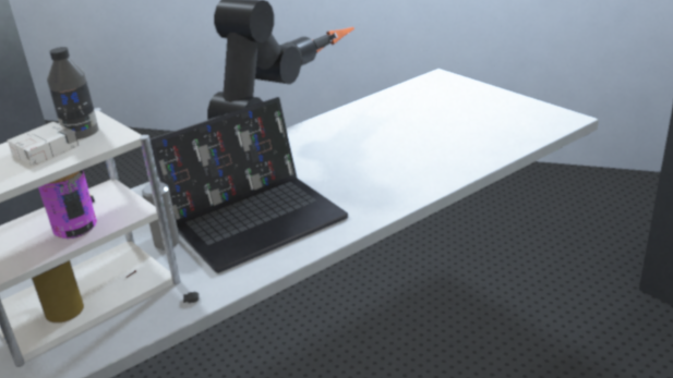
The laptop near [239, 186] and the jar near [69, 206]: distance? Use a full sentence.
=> The real-world distance between the laptop near [239, 186] and the jar near [69, 206] is approximately 0.47 meters.
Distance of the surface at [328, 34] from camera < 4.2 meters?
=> yes
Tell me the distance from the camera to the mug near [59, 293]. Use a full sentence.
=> The distance between the lens and the mug near [59, 293] is 1.20 meters.
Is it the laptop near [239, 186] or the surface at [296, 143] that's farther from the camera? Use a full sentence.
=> Seen from the camera, of the laptop near [239, 186] and the surface at [296, 143] the further one is the surface at [296, 143].
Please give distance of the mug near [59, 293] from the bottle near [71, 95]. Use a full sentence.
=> Measured point to point, the mug near [59, 293] and the bottle near [71, 95] are 0.34 meters apart.
